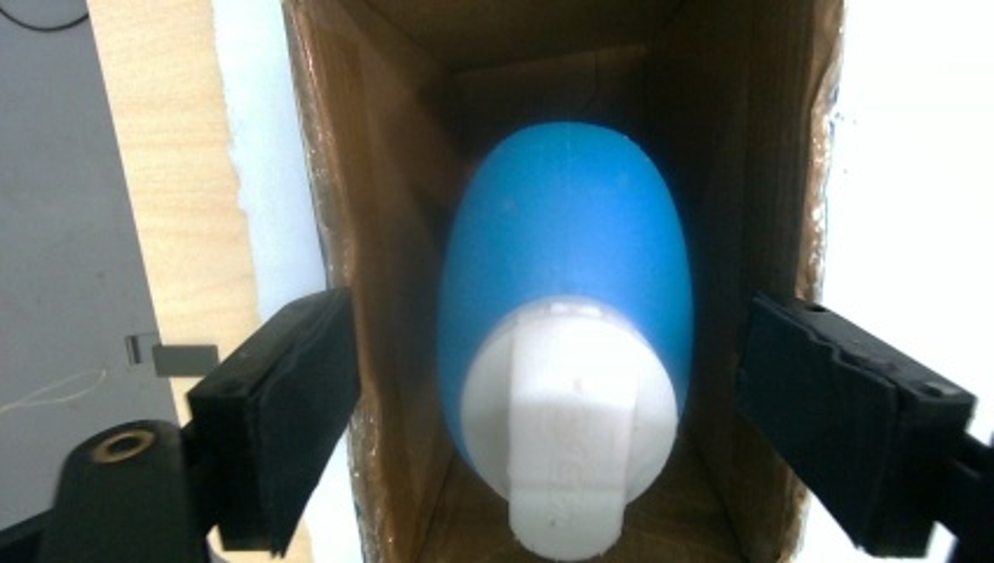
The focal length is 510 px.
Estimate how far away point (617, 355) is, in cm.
6.1
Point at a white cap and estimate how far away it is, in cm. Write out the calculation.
Pixel: (568, 397)
Endpoints: (511, 504), (626, 321)
Size in pixels = √((626 − 511)² + (504 − 321)²) = 216 px
Actual size ≈ 2.7 cm
Distance = focal length × actual size / size in pixels = 510 × 2.7 / 216 = 6.4 cm
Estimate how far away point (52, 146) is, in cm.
98.5
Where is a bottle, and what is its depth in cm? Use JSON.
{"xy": [568, 310], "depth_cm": 6.8}
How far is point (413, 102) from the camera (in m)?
0.16
